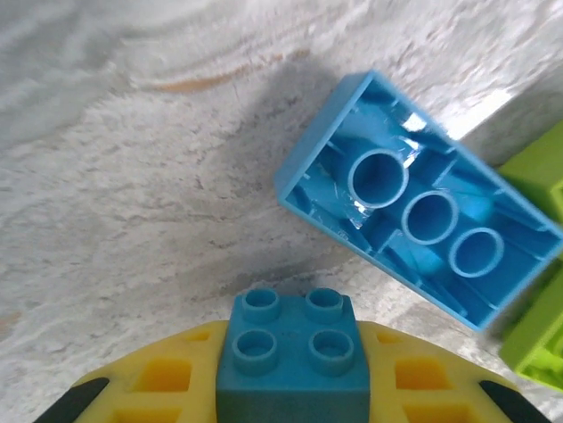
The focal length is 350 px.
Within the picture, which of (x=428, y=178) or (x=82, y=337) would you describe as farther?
(x=82, y=337)

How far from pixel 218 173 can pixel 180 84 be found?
0.078ft

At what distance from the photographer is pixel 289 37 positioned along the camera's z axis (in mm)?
84

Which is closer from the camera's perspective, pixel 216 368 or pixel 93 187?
pixel 216 368

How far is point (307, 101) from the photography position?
89 millimetres

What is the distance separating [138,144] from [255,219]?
36 mm

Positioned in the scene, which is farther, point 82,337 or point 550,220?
point 82,337

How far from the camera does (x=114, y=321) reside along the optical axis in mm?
105

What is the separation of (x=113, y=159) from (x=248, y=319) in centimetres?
5.3

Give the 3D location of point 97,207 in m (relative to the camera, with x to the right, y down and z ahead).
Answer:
(-0.049, -0.001, 0.093)

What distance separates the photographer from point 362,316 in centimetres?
11.2

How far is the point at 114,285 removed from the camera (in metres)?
0.101

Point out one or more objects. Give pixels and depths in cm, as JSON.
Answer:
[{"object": "long blue brick", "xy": [416, 207], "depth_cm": 8.5}, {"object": "small blue brick", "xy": [293, 340], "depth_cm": 7.8}]

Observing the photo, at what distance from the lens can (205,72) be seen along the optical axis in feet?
0.277

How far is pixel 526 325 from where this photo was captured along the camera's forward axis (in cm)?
11.1

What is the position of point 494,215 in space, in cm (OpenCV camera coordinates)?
(5.7, 0.1, 9.1)

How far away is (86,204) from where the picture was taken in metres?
0.092

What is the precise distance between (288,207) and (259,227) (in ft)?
0.092
